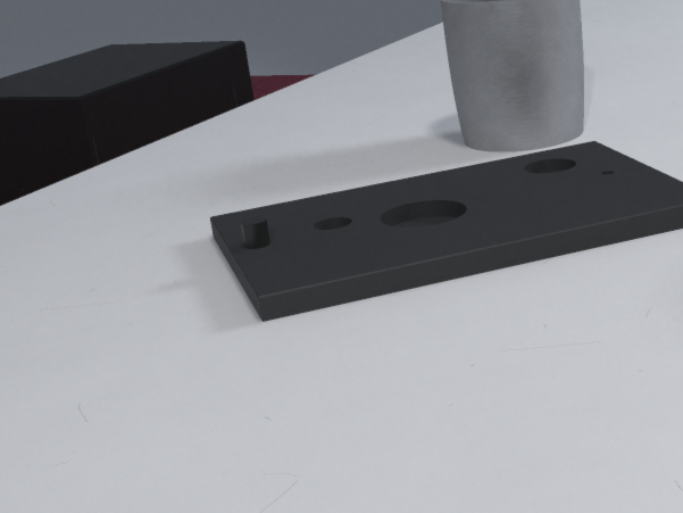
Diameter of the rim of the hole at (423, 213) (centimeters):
3.3
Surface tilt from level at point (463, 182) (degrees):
0
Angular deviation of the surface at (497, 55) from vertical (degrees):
1
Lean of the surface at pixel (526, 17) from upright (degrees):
0
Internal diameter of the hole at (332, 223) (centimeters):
1.5
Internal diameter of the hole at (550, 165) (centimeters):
2.1
